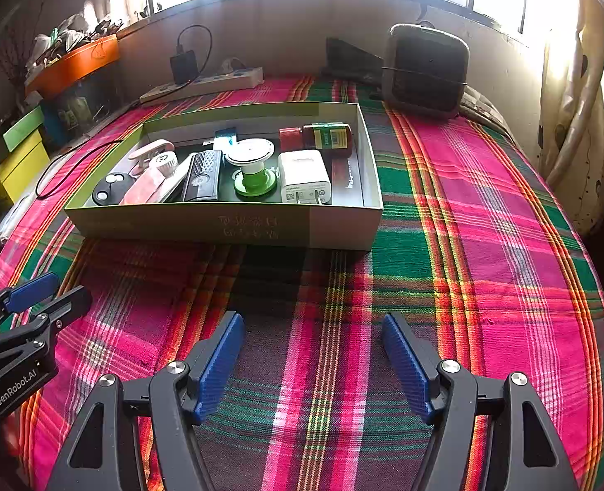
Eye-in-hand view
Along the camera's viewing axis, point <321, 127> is 18.0 cm out.
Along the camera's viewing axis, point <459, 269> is 13.6 cm out.
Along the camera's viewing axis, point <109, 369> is 10.1 cm out.
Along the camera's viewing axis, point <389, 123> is 26.6 cm out.
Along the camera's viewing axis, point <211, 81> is 36.6 cm out.
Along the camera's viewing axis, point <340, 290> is 13.2 cm out.
